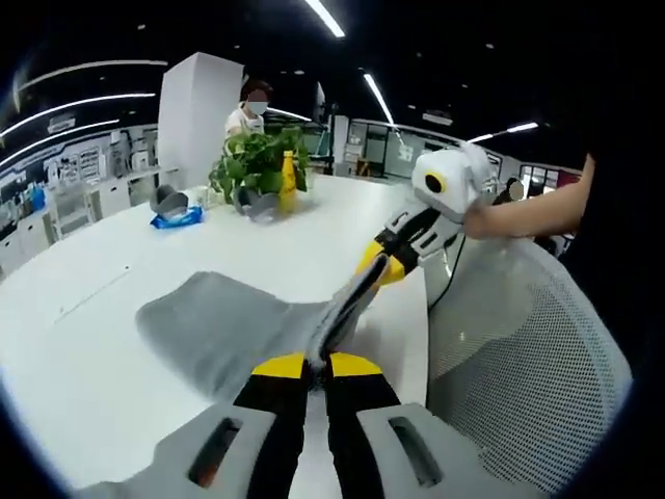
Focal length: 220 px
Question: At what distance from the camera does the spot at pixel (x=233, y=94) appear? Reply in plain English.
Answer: It's 2718mm away.

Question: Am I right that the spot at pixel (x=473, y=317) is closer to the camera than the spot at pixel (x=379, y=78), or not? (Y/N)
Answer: Y

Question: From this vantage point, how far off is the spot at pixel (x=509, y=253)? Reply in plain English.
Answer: Roughly 234mm.

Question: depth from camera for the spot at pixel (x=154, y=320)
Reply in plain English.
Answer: Around 247mm.

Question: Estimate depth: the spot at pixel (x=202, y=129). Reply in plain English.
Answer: About 2483mm.

